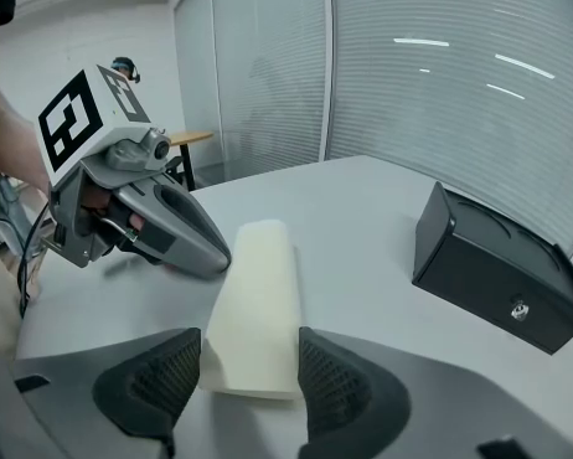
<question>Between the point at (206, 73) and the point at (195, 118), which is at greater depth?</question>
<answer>point at (195, 118)</answer>
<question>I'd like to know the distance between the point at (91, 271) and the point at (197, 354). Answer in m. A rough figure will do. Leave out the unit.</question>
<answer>0.2</answer>
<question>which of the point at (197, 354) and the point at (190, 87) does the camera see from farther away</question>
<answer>point at (190, 87)</answer>
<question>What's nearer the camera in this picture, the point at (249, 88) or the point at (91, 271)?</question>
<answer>point at (91, 271)</answer>
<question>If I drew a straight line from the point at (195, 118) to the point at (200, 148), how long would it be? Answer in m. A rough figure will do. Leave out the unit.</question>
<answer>0.4</answer>
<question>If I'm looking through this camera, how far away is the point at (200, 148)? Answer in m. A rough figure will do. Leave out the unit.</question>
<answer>2.1</answer>
